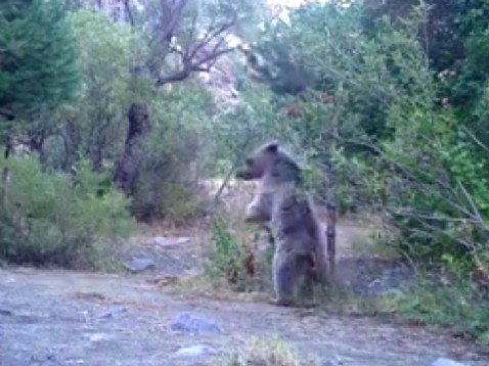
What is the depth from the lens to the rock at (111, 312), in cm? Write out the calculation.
Edge pixels: (96, 317), (126, 308)
Physical span across the view ≈ 28.8 cm
Span in the image = √((126 - 96)² + (317 - 308)²) = 31 px
Focal length ≈ 1360 px
Depth = focal length × physical span / span in the image = 1360 × 28.8 / 31 = 1263.5 cm
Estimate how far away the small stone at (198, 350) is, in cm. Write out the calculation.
Edge pixels: (174, 353), (215, 349)
Physical span across the view ≈ 28.1 cm
Span in the image = √((215 - 174)² + (353 - 349)²) = 41 px
Depth = focal length × physical span / span in the image = 1360 × 28.1 / 41 = 932.1 cm
